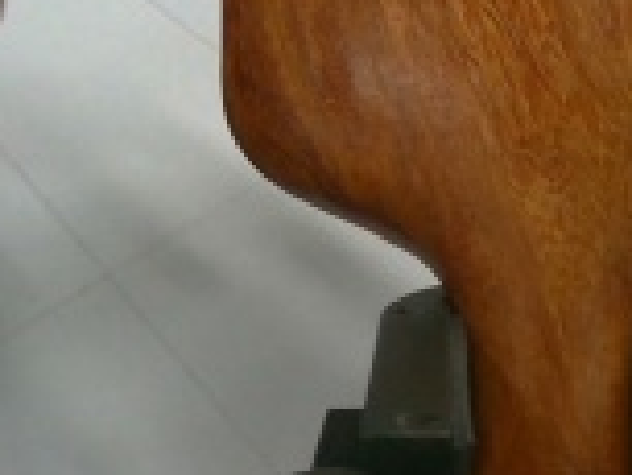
Which is nearer in depth, the spot at (518, 113) or the spot at (105, 303)? The spot at (518, 113)
Which is nearer in depth, the spot at (138, 423) or the spot at (510, 208)? The spot at (510, 208)
Which is nearer in depth, the spot at (382, 270) or the spot at (567, 204)? The spot at (567, 204)
I want to know how far the spot at (43, 320) is from the camera. Give it in inches. 12.0 inches
Measure the straight-line distance from the spot at (382, 270) to the spot at (105, 303). Give it in inches. 3.6 inches
Could you work out the distance between the spot at (567, 204) and the spot at (138, 423)? Give it in inches. 8.1 inches
